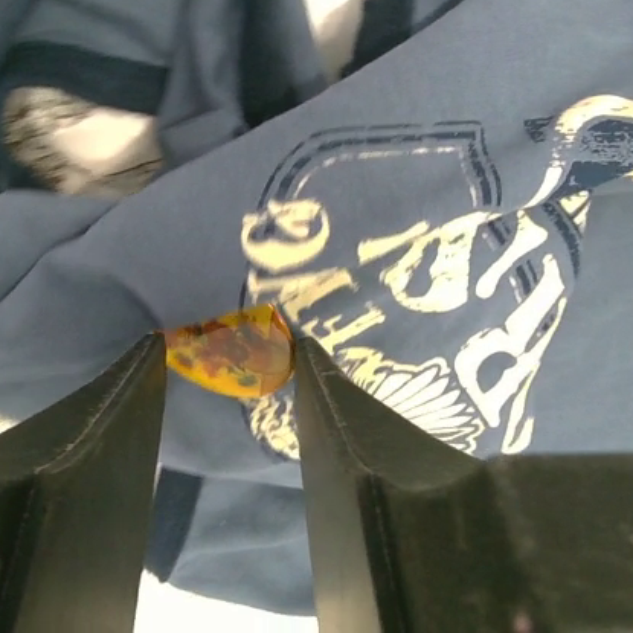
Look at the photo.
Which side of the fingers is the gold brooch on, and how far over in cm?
right: 0.2

